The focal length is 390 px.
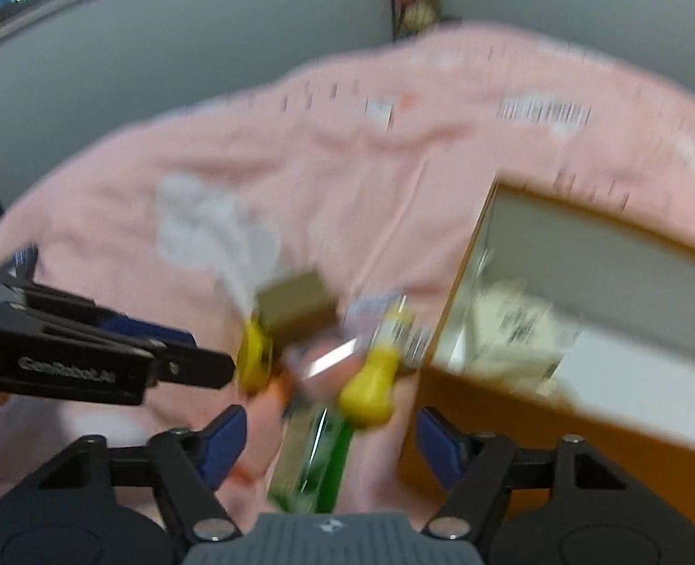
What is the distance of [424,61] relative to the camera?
0.77 metres

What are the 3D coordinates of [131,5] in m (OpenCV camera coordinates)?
(-0.695, -0.943, 0.949)

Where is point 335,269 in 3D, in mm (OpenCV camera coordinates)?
(-11, -12, 372)

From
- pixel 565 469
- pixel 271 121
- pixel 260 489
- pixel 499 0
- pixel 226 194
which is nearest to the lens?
pixel 565 469

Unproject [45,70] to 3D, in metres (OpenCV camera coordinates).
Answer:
(-0.912, -0.682, 0.838)

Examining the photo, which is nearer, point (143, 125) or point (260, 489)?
point (260, 489)

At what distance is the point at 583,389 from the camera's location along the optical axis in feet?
0.89

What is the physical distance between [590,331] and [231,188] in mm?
366

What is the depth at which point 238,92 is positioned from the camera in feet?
4.79

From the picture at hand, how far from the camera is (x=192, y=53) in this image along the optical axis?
1220 mm

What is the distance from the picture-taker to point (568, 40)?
152.8 cm

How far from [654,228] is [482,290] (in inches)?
6.58

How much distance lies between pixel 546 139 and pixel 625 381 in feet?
1.39

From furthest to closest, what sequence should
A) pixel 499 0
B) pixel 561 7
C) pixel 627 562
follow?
pixel 499 0
pixel 561 7
pixel 627 562

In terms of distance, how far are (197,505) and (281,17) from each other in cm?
181.9

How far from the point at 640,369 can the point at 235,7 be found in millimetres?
1648

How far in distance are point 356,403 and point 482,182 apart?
0.30 metres

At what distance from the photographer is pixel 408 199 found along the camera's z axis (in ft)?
1.43

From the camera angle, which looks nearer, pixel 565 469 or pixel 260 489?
pixel 565 469

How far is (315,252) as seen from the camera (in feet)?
1.22

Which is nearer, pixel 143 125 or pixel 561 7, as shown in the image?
pixel 143 125

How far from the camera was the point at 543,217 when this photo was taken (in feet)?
0.97

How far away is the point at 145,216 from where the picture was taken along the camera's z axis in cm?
32.0
